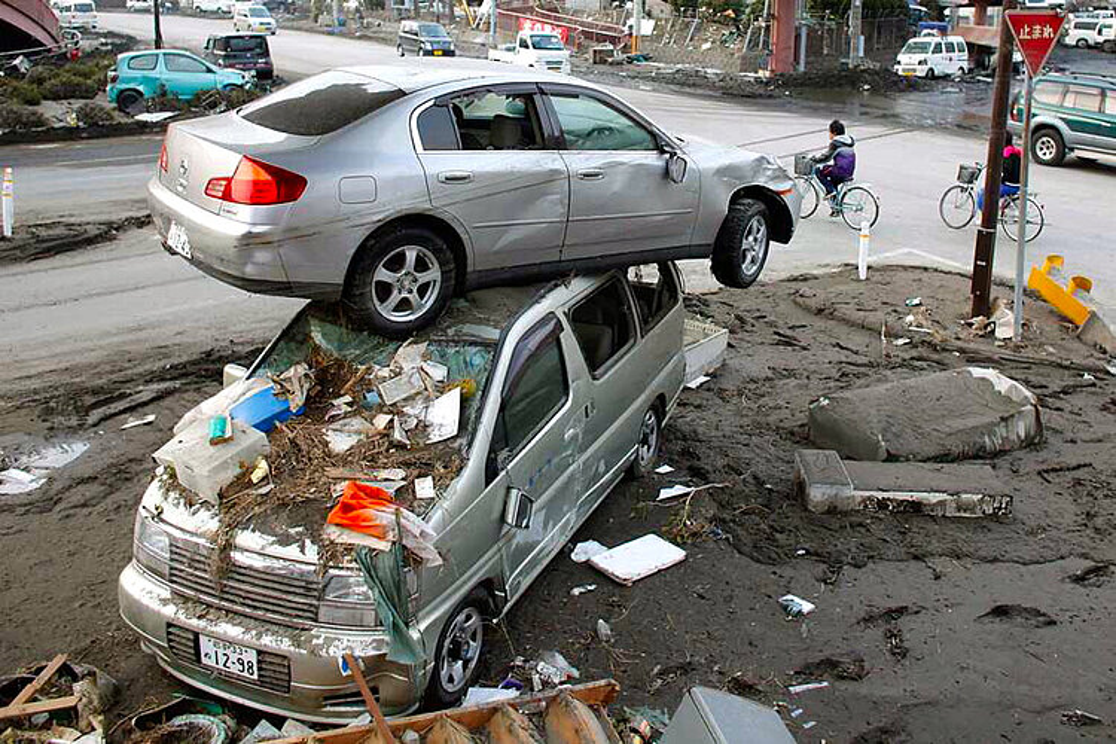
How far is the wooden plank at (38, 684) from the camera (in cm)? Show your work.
Endpoints: (63, 653), (13, 708)
Actual size ≈ 34.1 cm
Apparent size = √((63 - 13)² + (708 - 653)²) = 74 px
Focal length ≈ 1090 px
Depth = focal length × actual size / apparent size = 1090 × 34.1 / 74 = 502.3 cm
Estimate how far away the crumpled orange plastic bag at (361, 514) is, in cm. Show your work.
Endpoints: (327, 518), (391, 536)
Actual size ≈ 29.3 cm
Apparent size = √((391 - 327)² + (536 - 518)²) = 66 px
Depth = focal length × actual size / apparent size = 1090 × 29.3 / 66 = 483.9 cm
